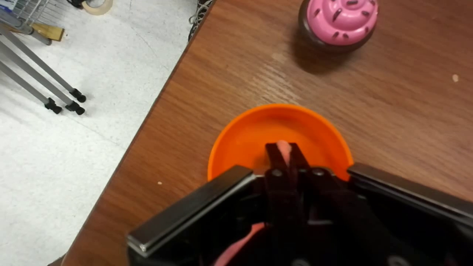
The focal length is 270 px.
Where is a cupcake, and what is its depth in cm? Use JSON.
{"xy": [342, 21], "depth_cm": 16.3}
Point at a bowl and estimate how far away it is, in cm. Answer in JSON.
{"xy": [240, 127], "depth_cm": 19.2}
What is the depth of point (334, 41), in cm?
17.1
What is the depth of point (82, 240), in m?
0.196
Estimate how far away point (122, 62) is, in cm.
102.0
